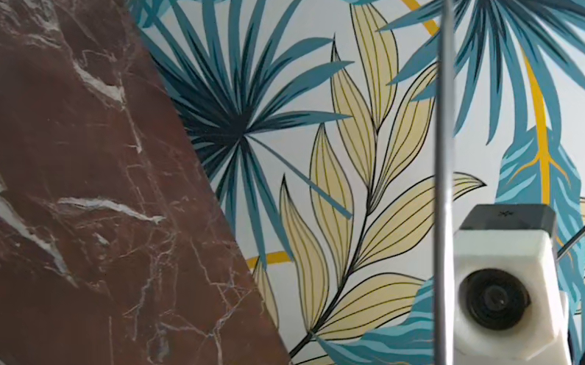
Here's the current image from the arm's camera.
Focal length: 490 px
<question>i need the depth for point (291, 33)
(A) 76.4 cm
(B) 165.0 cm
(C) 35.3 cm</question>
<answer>(A) 76.4 cm</answer>
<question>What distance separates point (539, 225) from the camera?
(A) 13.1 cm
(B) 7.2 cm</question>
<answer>(A) 13.1 cm</answer>
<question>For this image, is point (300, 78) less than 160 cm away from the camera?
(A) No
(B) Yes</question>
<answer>(B) Yes</answer>
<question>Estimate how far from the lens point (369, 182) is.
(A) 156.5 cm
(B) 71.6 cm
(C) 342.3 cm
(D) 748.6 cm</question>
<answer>(B) 71.6 cm</answer>
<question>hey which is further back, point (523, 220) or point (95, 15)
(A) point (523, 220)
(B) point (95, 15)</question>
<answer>(B) point (95, 15)</answer>
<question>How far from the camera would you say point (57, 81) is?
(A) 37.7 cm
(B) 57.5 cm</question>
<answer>(B) 57.5 cm</answer>
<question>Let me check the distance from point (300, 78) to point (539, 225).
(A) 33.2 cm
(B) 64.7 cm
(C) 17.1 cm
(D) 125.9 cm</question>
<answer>(B) 64.7 cm</answer>
